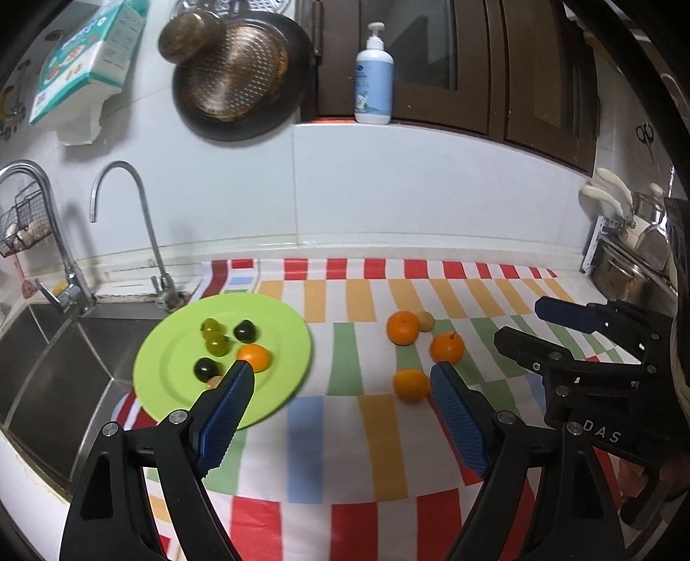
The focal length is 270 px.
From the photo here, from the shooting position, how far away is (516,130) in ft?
1.28

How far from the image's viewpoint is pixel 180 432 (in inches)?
2.44

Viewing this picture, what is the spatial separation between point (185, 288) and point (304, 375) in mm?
296

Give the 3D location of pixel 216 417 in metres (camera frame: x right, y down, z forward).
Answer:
(-0.041, 0.040, 0.073)

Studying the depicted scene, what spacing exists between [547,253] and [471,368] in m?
0.41

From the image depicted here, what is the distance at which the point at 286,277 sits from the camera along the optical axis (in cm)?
44.0

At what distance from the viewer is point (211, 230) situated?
42.3 centimetres

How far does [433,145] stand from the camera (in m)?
0.36

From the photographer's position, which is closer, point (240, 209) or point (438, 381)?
point (438, 381)

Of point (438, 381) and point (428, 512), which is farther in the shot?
point (428, 512)

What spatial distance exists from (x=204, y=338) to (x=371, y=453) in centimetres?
22.8

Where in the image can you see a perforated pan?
(242,74)

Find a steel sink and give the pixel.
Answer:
(65,358)

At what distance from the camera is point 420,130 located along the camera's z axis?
34.9 cm

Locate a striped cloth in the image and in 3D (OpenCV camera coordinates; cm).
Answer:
(345, 432), at (0.3, 12.5, 21.5)

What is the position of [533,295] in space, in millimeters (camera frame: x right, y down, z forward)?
(356, 4, 400)

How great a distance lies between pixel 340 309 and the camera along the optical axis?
1.210 feet

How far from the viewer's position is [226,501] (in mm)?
150

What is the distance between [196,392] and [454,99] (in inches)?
24.03

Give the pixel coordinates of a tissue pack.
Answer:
(82, 56)

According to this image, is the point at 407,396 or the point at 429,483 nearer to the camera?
the point at 429,483
